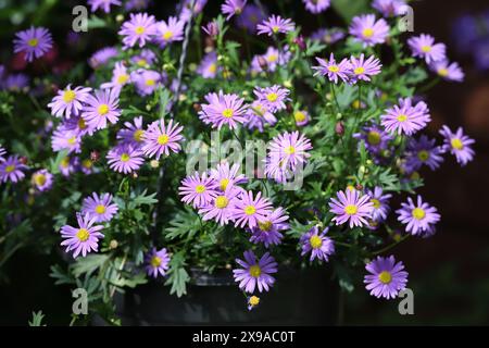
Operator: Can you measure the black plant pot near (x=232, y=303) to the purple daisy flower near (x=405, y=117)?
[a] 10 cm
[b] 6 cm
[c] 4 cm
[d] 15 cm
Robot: d
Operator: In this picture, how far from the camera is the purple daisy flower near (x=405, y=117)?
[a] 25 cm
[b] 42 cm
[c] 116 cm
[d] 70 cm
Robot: d
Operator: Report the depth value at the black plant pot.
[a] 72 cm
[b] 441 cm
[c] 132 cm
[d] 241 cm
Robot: a
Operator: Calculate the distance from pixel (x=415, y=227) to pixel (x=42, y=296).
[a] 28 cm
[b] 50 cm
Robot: a
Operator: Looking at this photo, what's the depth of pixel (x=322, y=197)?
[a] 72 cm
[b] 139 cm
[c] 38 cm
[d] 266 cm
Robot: a
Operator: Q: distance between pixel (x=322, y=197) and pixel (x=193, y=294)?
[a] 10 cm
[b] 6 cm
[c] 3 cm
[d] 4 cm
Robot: a
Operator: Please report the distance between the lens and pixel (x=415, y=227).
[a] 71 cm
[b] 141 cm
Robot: a
